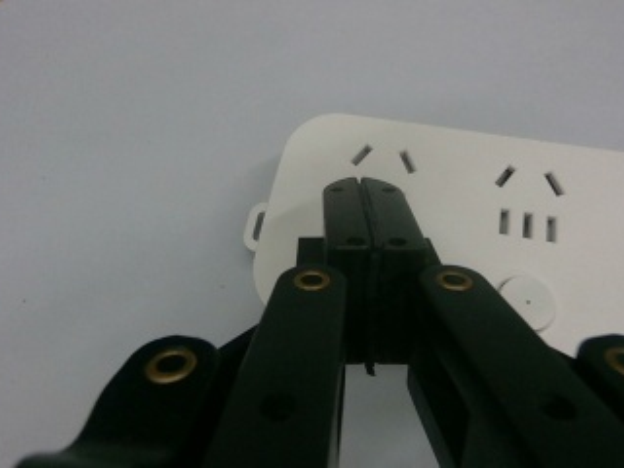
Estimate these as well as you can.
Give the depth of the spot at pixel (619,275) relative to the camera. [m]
Somewhere near 0.108 meters.

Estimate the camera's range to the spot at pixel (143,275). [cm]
Around 15.3 centimeters.

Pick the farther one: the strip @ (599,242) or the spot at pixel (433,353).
Looks like the strip @ (599,242).

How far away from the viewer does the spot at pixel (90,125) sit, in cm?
Depth: 18.1 centimeters.

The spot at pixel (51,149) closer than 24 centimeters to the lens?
Yep.

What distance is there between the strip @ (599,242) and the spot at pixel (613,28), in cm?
I'd say 12.1 centimeters.

